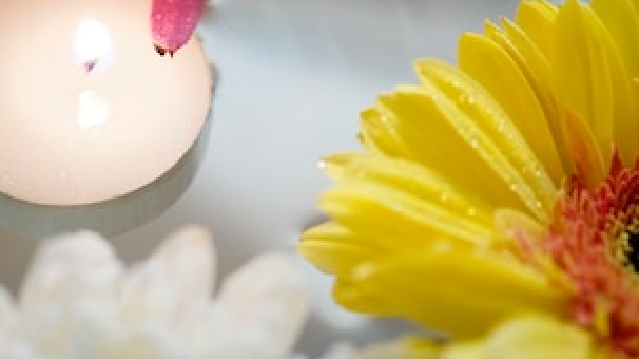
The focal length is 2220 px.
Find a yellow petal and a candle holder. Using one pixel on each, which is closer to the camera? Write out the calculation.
Yellow petal: at (448, 288), depth ≈ 28.9 cm
Candle holder: at (76, 108), depth ≈ 34.2 cm
Comparison: 28.9 < 34.2
Answer: yellow petal
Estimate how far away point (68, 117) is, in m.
0.342
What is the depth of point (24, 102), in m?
0.343
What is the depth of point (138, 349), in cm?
28.3
